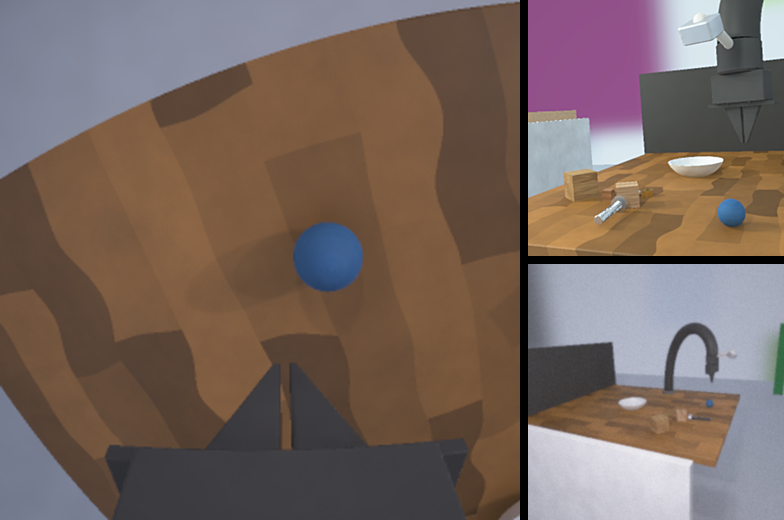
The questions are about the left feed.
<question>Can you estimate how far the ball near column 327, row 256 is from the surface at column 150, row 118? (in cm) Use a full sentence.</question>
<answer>The direct distance between the surface at column 150, row 118 and the ball near column 327, row 256 works out to 13.9 cm.</answer>
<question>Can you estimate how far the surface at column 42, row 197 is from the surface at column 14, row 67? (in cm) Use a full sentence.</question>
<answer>The direct distance between the surface at column 14, row 67 and the surface at column 42, row 197 works out to 87.7 cm.</answer>
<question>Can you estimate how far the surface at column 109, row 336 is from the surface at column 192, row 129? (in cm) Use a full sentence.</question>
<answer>The direct distance between the surface at column 192, row 129 and the surface at column 109, row 336 works out to 16.8 cm.</answer>
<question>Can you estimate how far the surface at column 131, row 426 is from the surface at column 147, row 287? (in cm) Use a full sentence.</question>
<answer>The direct distance between the surface at column 147, row 287 and the surface at column 131, row 426 works out to 14.0 cm.</answer>
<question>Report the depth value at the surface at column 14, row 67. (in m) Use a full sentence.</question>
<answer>The surface at column 14, row 67 lies at roughly 0.892 m from the camera.</answer>
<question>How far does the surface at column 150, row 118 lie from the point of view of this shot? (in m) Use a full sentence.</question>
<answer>Relative to the camera, the surface at column 150, row 118 sits at a depth of 0.260 m.</answer>
